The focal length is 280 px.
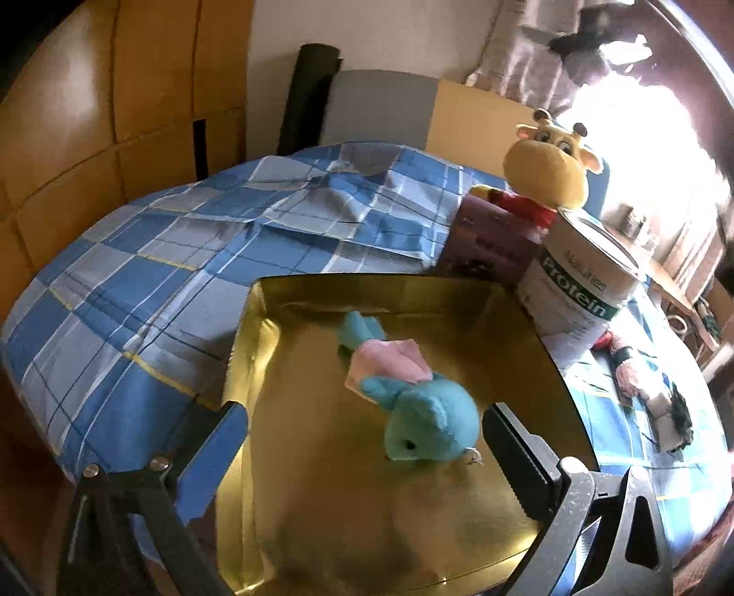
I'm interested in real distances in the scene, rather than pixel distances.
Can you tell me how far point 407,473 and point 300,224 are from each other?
0.393m

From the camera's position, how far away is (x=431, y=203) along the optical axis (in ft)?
1.831

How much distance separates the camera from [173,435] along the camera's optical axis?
0.185 m

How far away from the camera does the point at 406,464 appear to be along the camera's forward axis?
20.0 centimetres

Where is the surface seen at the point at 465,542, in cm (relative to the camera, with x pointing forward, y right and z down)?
(15.3, 7.7, 16.9)

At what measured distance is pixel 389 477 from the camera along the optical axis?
0.191 meters

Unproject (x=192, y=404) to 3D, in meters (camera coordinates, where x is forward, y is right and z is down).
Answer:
(0.210, -0.154, 0.076)

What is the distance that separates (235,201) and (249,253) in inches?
8.55

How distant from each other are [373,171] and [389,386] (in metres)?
0.588

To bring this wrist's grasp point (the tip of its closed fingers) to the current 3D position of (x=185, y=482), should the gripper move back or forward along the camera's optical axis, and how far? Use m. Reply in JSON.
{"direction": "back", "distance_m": 0.073}

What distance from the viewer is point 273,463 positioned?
0.614 feet

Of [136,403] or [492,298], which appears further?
[492,298]

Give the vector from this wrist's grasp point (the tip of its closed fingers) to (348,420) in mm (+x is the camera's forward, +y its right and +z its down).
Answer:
(92, -13, 49)

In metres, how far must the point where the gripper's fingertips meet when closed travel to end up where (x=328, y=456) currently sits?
0.102

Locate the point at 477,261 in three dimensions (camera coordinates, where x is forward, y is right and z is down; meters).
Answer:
(0.307, 0.133, -0.068)

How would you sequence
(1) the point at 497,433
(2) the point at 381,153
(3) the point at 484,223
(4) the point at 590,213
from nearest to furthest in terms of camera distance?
(1) the point at 497,433
(3) the point at 484,223
(2) the point at 381,153
(4) the point at 590,213

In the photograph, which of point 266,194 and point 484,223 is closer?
point 484,223

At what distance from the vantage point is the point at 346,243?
1.316 feet

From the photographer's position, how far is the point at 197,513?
5.9 centimetres

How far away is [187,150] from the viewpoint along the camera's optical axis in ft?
2.539

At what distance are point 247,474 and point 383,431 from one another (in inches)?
4.50

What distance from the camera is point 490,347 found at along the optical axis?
295 mm

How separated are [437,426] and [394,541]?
0.310 ft

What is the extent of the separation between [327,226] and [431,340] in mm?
263

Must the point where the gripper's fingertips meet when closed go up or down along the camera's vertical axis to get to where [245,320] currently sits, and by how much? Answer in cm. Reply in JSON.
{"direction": "up", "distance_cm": 3.4}

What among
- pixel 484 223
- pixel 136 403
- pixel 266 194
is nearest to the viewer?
pixel 136 403

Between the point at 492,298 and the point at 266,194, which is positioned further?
the point at 266,194
